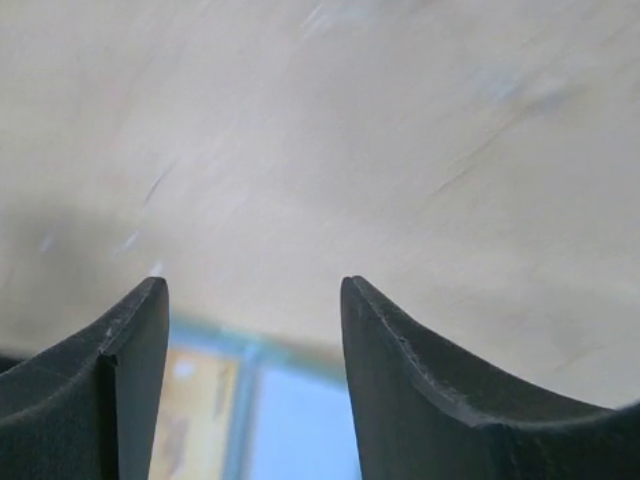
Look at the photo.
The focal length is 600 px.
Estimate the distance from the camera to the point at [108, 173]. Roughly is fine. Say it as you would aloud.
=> Thirty-one centimetres
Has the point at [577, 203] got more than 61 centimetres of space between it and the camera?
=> No
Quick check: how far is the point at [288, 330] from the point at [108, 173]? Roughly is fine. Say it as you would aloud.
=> Thirteen centimetres
